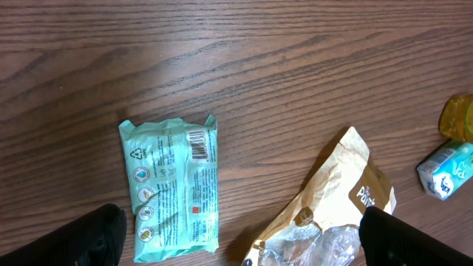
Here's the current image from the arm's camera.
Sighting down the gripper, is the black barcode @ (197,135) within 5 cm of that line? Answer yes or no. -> Yes
